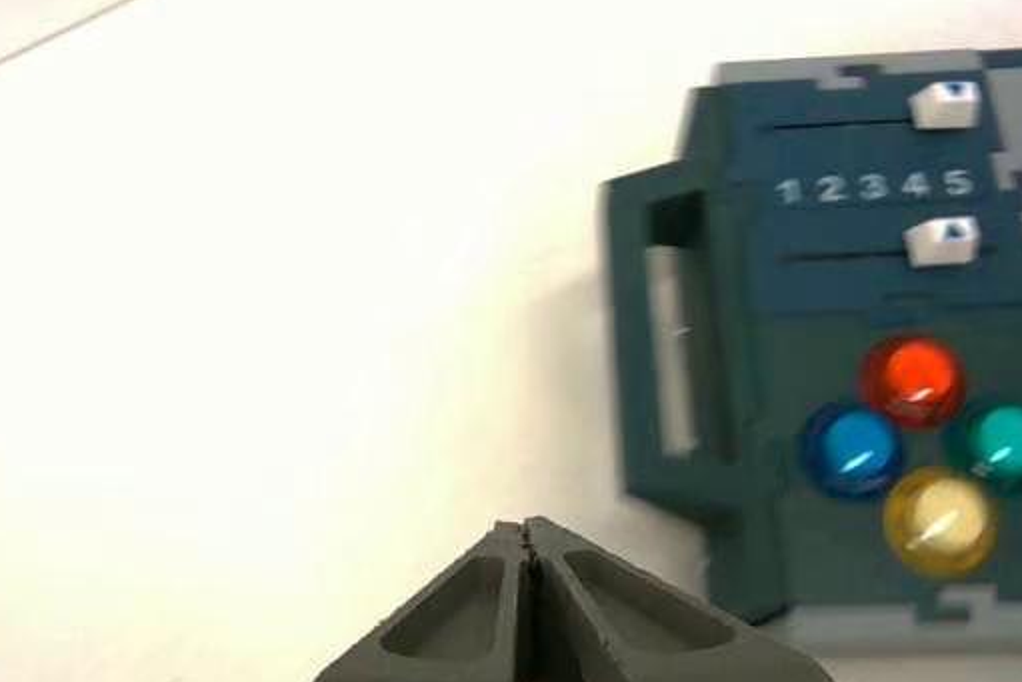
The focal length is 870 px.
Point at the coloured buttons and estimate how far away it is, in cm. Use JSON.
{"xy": [911, 383], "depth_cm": 27.8}
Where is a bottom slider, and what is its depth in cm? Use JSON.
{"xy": [943, 245], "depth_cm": 28.8}
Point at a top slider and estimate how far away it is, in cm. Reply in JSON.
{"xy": [947, 107], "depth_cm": 30.7}
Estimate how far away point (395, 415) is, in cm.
39.0
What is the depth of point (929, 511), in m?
0.265
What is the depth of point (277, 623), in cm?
36.2
